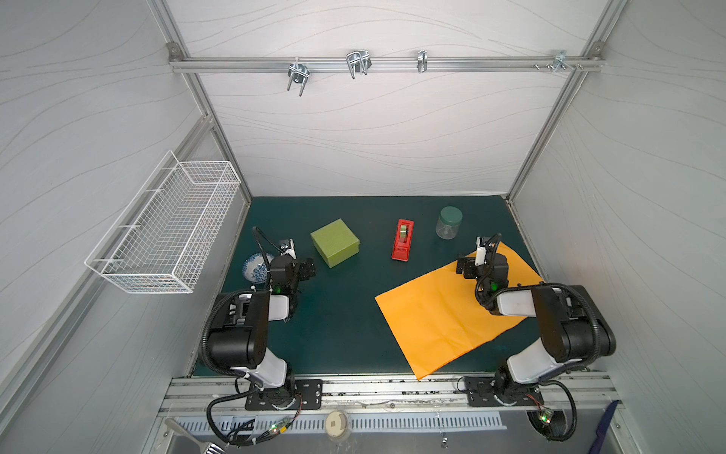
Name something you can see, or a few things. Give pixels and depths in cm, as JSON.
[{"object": "glass jar green lid", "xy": [449, 220], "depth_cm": 103.5}, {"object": "white wire basket", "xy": [160, 241], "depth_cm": 69.6}, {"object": "white slotted cable duct", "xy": [181, 423], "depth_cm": 70.9}]
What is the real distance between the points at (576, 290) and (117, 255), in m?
0.92
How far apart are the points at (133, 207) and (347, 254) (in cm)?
61.2
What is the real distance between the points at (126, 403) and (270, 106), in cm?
90.3
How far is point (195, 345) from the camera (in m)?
0.88
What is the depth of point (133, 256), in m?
0.62
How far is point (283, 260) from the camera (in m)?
0.76
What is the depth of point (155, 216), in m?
0.69
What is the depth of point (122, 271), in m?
0.59
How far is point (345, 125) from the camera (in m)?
1.01
